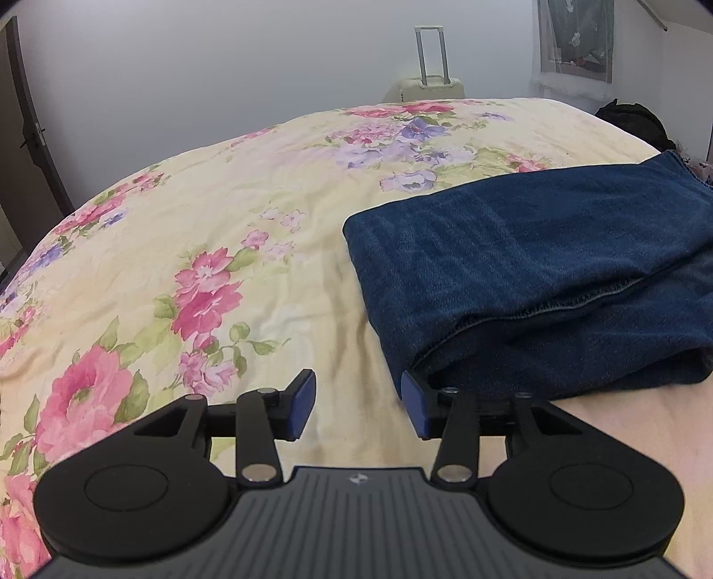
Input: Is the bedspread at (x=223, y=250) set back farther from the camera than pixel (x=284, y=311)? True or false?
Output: true
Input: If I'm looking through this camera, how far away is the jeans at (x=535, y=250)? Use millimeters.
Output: Roughly 238 millimeters from the viewpoint.
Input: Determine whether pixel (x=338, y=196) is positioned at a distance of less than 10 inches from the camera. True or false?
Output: false
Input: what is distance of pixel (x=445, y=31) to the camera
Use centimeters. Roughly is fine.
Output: Roughly 147 centimeters.
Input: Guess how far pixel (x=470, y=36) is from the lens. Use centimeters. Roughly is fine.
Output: I'd say 149 centimeters.
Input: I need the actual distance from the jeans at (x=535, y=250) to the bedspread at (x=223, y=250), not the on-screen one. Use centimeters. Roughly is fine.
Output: Looks like 33 centimeters.
